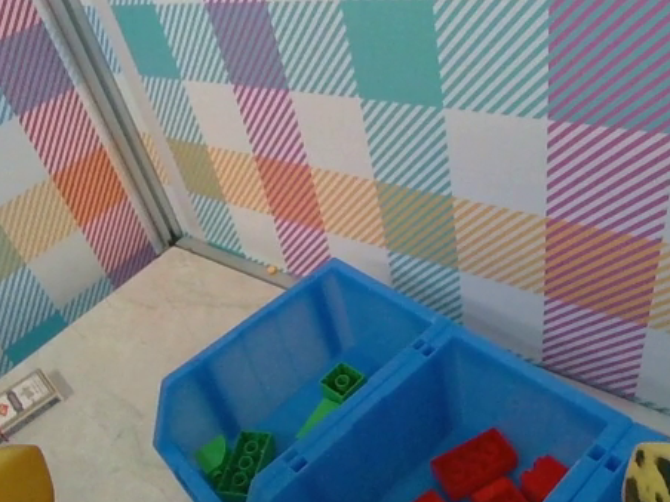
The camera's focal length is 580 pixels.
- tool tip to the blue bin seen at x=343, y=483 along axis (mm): 244
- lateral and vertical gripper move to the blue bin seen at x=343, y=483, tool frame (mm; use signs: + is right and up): [8, -268]
